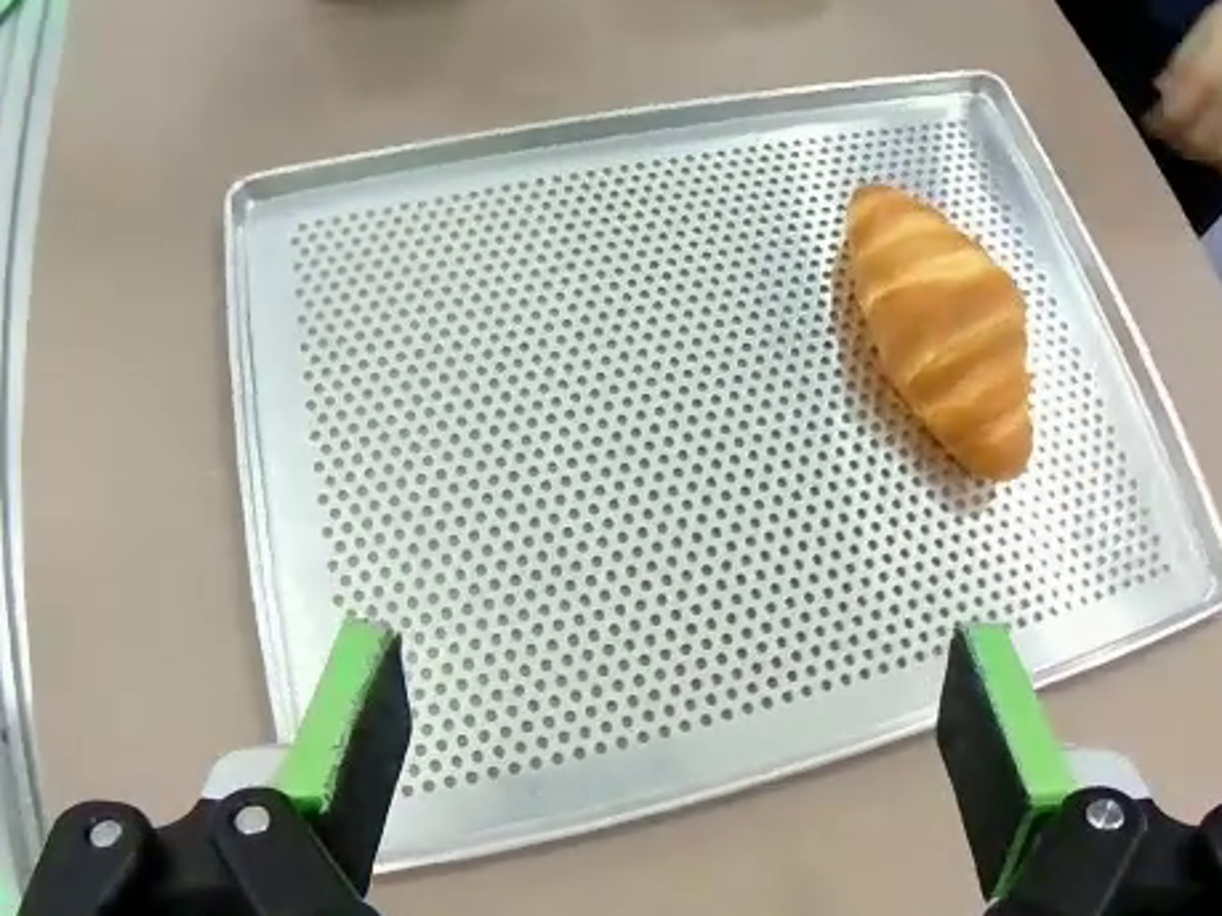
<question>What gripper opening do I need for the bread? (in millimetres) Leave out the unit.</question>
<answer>68</answer>
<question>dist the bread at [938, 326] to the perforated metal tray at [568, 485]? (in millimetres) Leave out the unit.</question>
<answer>163</answer>
